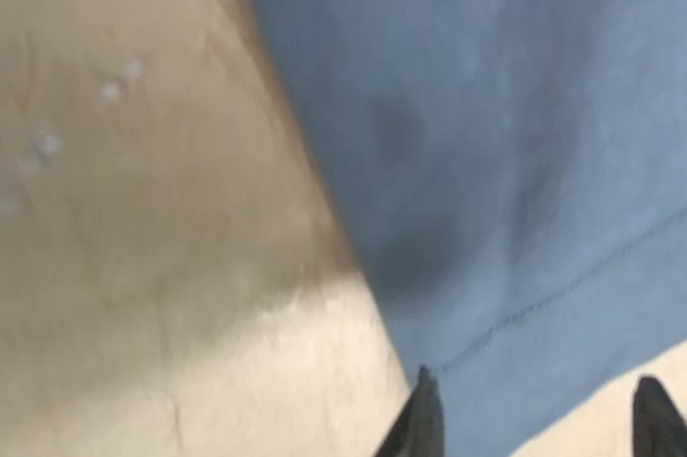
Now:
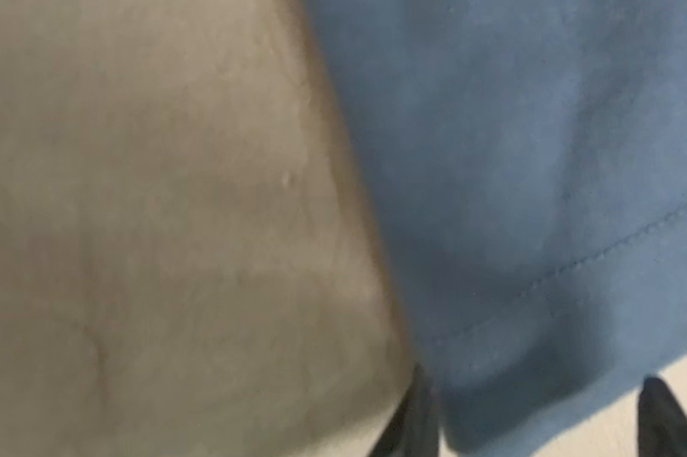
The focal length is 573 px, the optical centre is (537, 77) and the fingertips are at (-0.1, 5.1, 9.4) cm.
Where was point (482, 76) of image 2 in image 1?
[441, 181]
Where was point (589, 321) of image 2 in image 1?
[540, 354]
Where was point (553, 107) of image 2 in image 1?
[496, 197]
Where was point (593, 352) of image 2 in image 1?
[547, 378]
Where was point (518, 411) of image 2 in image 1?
[493, 426]
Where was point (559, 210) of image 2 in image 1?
[509, 272]
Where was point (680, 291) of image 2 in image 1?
[610, 325]
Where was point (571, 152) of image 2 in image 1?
[514, 229]
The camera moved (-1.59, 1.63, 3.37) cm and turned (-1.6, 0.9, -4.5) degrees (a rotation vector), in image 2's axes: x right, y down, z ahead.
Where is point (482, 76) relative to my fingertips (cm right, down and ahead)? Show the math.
In image 1: (441, 181)
Lens distortion: small, but non-square pixels can throw off triangulation
Depth ≈ 9.2 cm
Right of the camera = (x − centre x) × depth / focal length = (482 − 537) × 9.2 / 573 = -0.9 cm
Down from the camera = (y − centre y) × depth / focal length = (76 − 77) × 9.2 / 573 = 0.0 cm
Offset = (right, down, depth) − fingertips = (-0.9, 0.0, 9.2) − (-0.1, 5.1, 9.4) = (-0.8, -5.1, -0.2) cm
Between the fingers? no
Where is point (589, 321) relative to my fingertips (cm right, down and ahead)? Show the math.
In image 1: (540, 354)
Lens distortion: small
With the camera's turn undone = (540, 354) rotated by (1.6, -0.9, 4.5) degrees = (510, 334)
Disparity in x = 510 − 589 = -79 px
Pixels from centre = 510 − 537 = -27 px
Depth = (focal length × move right − pixels from centre × move ahead) / disparity = (573 × (-1.59) − (-27) × 3.37) / (-79) = (-911.07 − (-90.99)) / (-79) = -820.08 / (-79) = 10.4 cm
Right of the camera ≈ 1.0 cm
Down from the camera ≈ 4.2 cm
Offset = (right, down, depth) − fingertips = (1.0, 4.2, 10.4) − (-0.1, 5.1, 9.4) = (1.1, -0.9, 1.0) cm
Between the fingers? maybe
